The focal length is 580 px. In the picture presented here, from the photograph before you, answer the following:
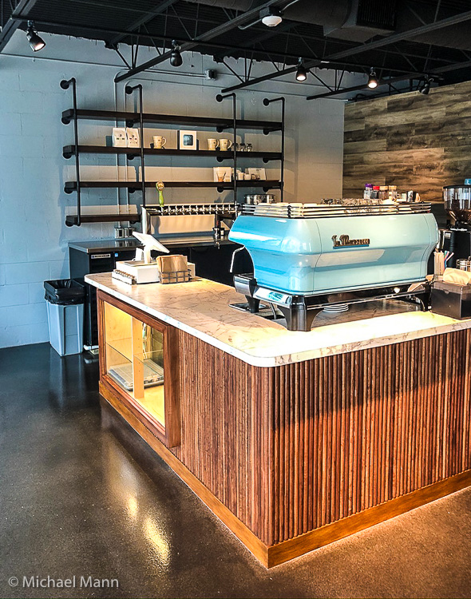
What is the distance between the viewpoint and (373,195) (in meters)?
5.16

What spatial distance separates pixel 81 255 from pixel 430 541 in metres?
4.57

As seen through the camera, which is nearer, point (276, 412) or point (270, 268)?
point (276, 412)

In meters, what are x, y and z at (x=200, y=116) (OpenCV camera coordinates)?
(-0.44, -2.32, 7.30)

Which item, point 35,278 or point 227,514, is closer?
point 227,514

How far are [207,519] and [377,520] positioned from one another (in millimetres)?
844

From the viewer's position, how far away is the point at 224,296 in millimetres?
3666

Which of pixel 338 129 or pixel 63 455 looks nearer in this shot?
pixel 63 455

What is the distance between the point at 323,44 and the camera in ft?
23.1

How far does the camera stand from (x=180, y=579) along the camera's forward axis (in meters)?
2.47

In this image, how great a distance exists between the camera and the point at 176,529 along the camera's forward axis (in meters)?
2.83

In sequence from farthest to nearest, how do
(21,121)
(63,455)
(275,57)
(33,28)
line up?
(275,57), (21,121), (33,28), (63,455)

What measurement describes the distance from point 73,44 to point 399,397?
5.45 meters

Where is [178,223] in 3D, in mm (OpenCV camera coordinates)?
(-685, -915, 6934)

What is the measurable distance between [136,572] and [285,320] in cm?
135

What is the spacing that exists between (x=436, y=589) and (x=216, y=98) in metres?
6.31

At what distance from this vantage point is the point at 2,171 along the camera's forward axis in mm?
6141

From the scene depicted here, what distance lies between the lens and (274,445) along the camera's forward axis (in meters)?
2.46

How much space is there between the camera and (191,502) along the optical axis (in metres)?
3.08

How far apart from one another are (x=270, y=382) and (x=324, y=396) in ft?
1.06

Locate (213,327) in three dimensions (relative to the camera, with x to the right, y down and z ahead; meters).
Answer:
(-0.11, 0.14, 2.84)

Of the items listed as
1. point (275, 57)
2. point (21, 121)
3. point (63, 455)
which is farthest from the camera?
point (275, 57)

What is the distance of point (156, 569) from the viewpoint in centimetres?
253
